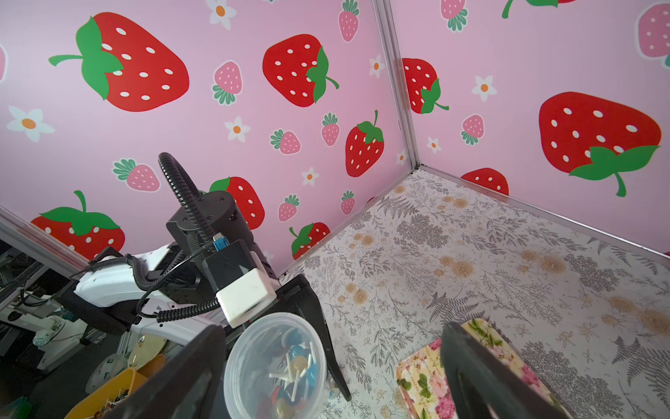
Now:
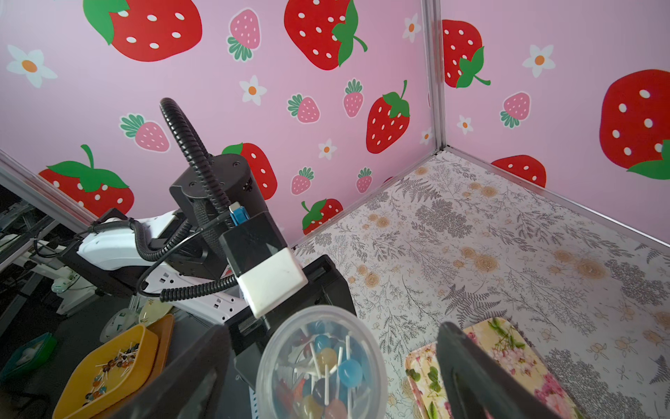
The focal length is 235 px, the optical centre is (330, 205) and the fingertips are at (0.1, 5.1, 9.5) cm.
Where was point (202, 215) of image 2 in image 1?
[194, 244]
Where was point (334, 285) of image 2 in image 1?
[306, 300]
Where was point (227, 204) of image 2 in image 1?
[211, 234]
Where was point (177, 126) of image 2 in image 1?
[169, 172]
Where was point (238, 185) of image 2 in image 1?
[224, 217]
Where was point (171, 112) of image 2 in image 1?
[166, 162]
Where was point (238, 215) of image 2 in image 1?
[220, 243]
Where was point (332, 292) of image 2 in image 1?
[304, 306]
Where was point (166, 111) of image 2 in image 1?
[162, 161]
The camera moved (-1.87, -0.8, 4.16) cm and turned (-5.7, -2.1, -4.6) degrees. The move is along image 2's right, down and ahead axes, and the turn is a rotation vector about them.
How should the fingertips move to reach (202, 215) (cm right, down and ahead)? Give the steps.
Same point in image 1: (194, 244)
Lens distortion: small
Corrected for the turn = (194, 244) rotated by (5.7, 2.1, 4.6) degrees = (205, 209)
Parallax in y = 209 - 215 = -6 px, too small to triangulate
Estimated depth ≈ 20.1 cm
Right of the camera = (x - centre x) × depth / focal length = (202 - 330) × 20.1 / 235 = -10.9 cm
Down from the camera = (y - centre y) × depth / focal length = (215 - 205) × 20.1 / 235 = 0.9 cm
Offset = (right, down, depth) - fingertips = (-10.9, 0.9, 20.1) - (0.1, 5.1, 9.5) = (-11.0, -4.2, 10.6) cm
Between the fingers? no
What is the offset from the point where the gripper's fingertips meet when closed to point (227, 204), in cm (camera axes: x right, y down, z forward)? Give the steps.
Same point in image 1: (211, 234)
Lens distortion: small
Corrected for the turn = (211, 234) rotated by (5.7, 2.1, 4.6) degrees = (221, 201)
Parallax in x = 221 - 227 = -6 px, too small to triangulate
Estimated depth ≈ 16.4 cm
Right of the camera = (x - centre x) × depth / focal length = (227 - 330) × 16.4 / 235 = -7.2 cm
Down from the camera = (y - centre y) × depth / focal length = (204 - 205) × 16.4 / 235 = -0.1 cm
Offset = (right, down, depth) - fingertips = (-7.2, -0.1, 16.4) - (0.1, 5.1, 9.5) = (-7.3, -5.2, 6.9) cm
Between the fingers? no
